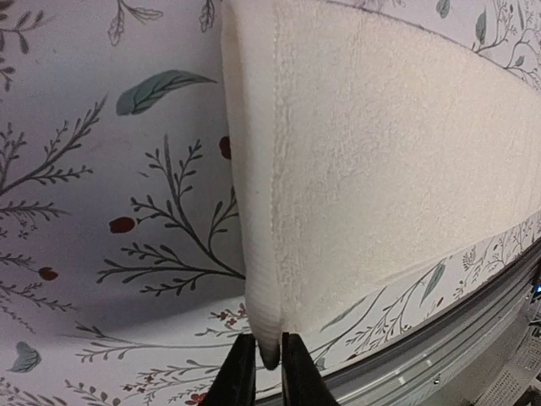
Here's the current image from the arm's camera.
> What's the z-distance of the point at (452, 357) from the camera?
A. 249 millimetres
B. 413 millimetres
A
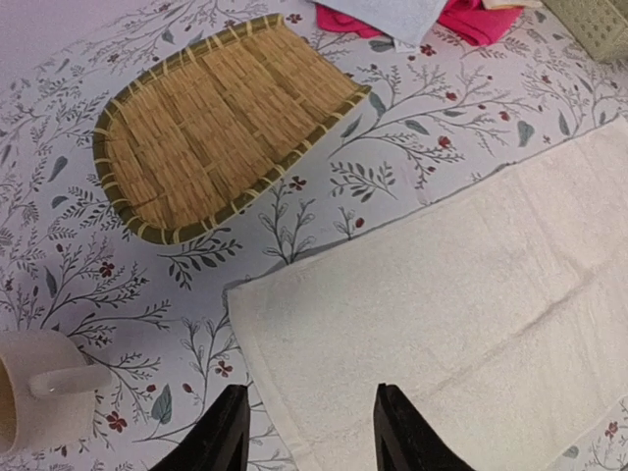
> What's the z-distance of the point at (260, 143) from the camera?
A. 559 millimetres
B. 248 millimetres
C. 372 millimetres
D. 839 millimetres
B
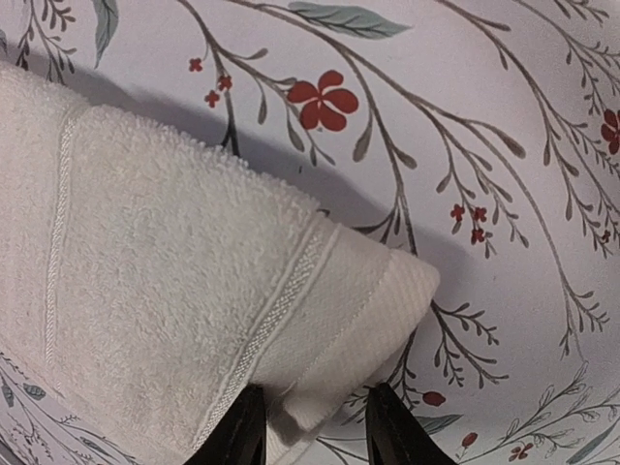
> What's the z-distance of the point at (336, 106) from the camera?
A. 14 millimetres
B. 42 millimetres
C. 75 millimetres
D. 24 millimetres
C
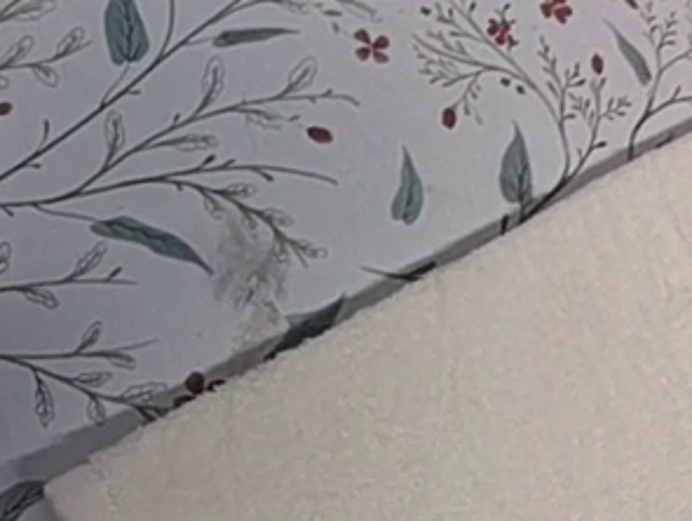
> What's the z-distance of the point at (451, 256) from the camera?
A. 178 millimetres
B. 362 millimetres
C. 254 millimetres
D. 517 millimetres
C
